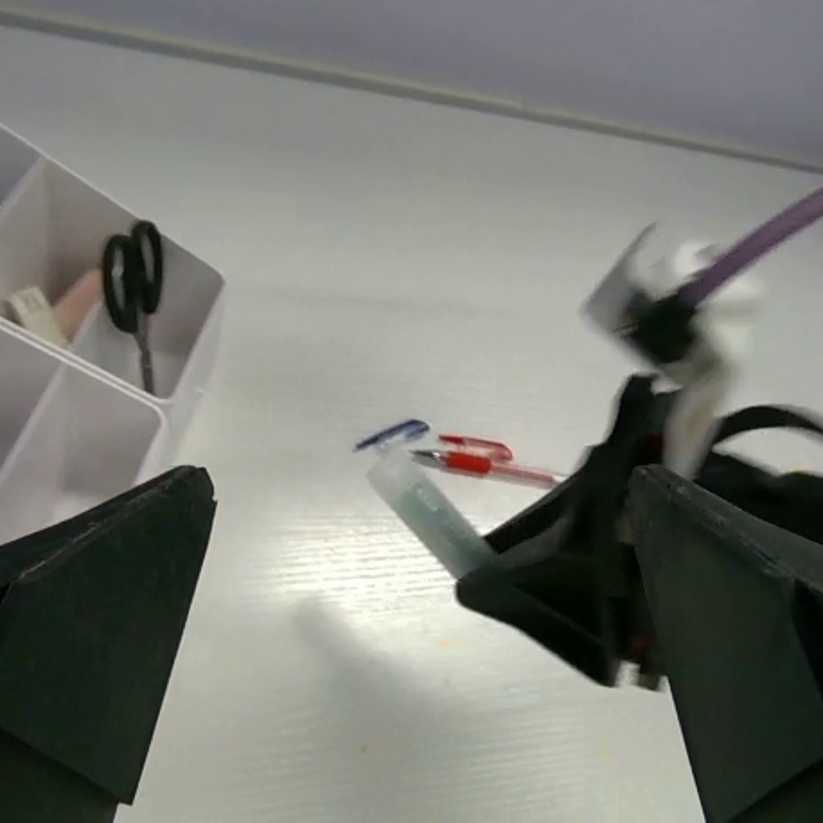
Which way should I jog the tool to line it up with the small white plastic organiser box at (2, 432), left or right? left
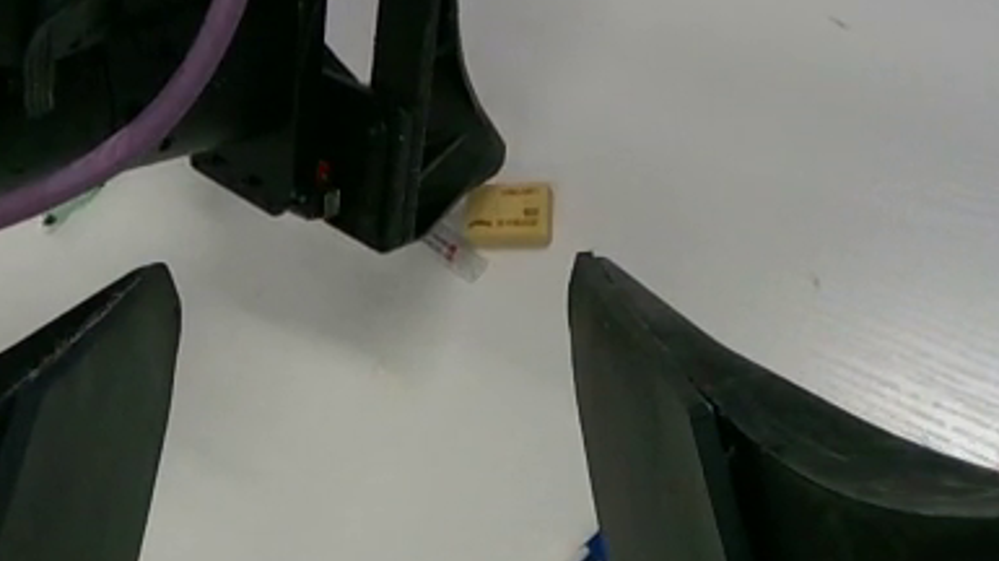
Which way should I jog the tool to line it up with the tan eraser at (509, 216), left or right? right
